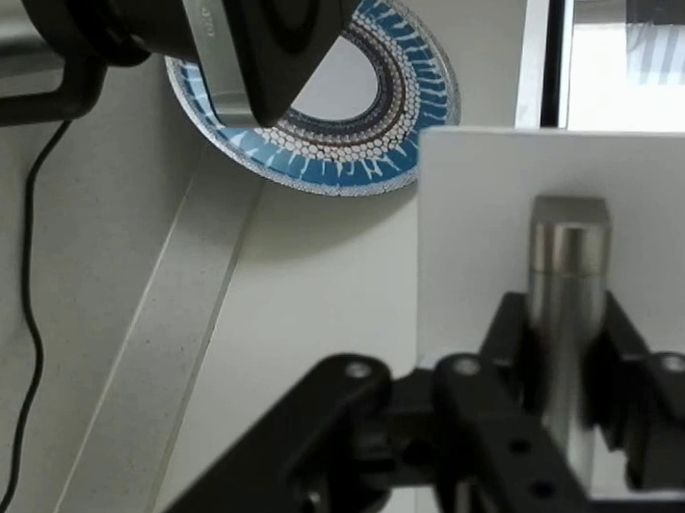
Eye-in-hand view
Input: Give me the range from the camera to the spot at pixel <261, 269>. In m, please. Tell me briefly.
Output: The distance from the camera to the spot at pixel <261, 269> is 0.952 m.
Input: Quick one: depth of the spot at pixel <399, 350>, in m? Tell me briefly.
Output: The spot at pixel <399, 350> lies at roughly 0.848 m from the camera.
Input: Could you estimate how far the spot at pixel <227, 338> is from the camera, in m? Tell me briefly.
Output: The spot at pixel <227, 338> is at a depth of 0.905 m.
